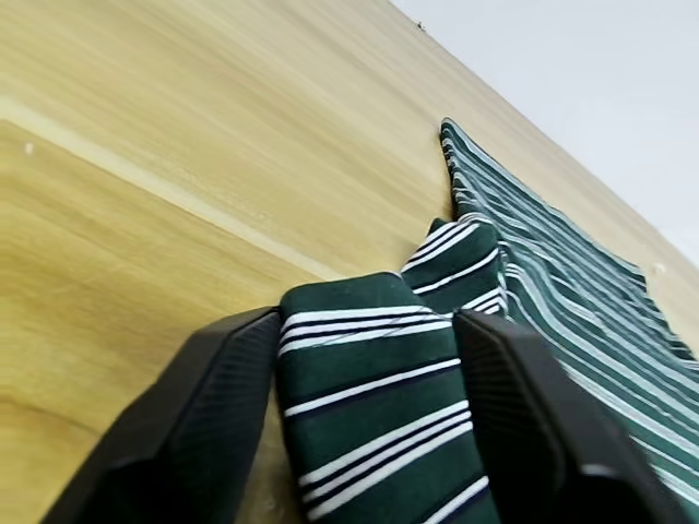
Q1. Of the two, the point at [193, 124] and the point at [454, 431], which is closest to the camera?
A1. point at [454, 431]

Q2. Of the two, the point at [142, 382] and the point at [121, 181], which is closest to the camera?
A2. point at [142, 382]

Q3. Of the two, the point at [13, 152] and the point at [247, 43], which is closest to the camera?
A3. point at [13, 152]

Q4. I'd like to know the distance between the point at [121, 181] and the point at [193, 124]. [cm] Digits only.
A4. 4.8

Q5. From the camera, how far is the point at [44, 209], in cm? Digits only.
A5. 8.4

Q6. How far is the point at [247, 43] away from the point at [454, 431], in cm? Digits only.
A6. 23.8

